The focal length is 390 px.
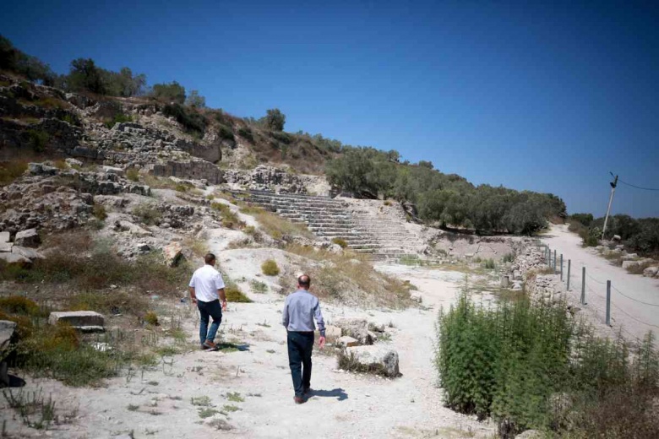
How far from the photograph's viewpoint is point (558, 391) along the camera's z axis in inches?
189

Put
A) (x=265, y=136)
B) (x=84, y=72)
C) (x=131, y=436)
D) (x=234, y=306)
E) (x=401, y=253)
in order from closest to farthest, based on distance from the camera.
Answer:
1. (x=131, y=436)
2. (x=234, y=306)
3. (x=401, y=253)
4. (x=84, y=72)
5. (x=265, y=136)

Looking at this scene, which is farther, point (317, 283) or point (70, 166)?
point (70, 166)

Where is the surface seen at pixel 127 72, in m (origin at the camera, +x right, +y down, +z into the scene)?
(-22.70, -16.54, 44.03)

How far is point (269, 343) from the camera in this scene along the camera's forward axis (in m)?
7.78

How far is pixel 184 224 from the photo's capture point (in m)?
15.3

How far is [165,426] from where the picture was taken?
13.1 feet

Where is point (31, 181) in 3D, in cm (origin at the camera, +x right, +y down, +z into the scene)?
(-969, -122, 1277)

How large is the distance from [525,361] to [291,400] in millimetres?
3047

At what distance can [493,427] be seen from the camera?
16.5 feet

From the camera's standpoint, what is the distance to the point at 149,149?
27.6m

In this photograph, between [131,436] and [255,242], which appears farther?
[255,242]

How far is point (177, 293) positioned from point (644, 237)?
24902 millimetres

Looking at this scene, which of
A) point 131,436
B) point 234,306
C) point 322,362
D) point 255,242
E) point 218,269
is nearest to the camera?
point 131,436

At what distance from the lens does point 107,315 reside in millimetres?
7590

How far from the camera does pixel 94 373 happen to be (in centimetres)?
485

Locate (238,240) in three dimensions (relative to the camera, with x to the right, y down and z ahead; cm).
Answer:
(-341, 78, 1473)

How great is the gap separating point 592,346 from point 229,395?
475 centimetres

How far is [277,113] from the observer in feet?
186

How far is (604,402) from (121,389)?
215 inches

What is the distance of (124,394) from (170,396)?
50cm

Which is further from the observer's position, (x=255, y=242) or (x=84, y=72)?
(x=84, y=72)

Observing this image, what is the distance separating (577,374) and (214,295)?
535 centimetres
